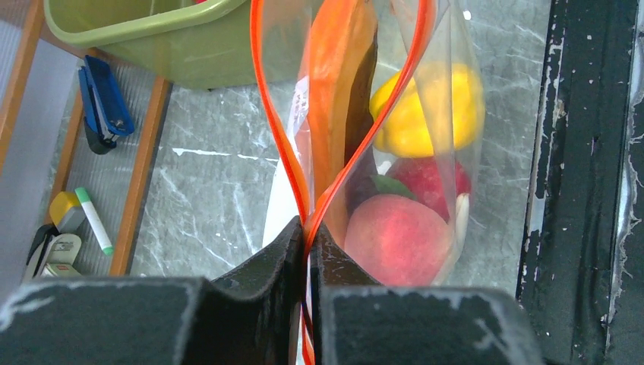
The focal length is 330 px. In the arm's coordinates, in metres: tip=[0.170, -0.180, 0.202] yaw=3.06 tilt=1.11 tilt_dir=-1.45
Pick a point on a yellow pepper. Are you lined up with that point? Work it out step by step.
Yellow pepper: pixel (403, 140)
Spot straight below the gripper: (388, 237)
Gap right in the picture ≈ 0.033 m
Gap up in the picture ≈ 0.064 m
Picture right, in the arm's axes = (cos(yaw), sin(yaw)) = (cos(3.06), sin(3.06)) = (-0.997, 0.082)
Picture up, in the arm's axes = (-sin(yaw), cos(yaw)) = (-0.082, -0.997)
Move = gap right × picture right + gap up × picture up = 0.033 × (-0.997, 0.082) + 0.064 × (-0.082, -0.997) = (-0.038, -0.061) m
New position = tip + move = (0.170, -0.180) + (-0.038, -0.061) = (0.132, -0.241) m
Distance to move = √((-0.038)² + (-0.061)²) = 0.072 m
Lined up (within 0.02 m)? 0.072 ≥ 0.02, so no
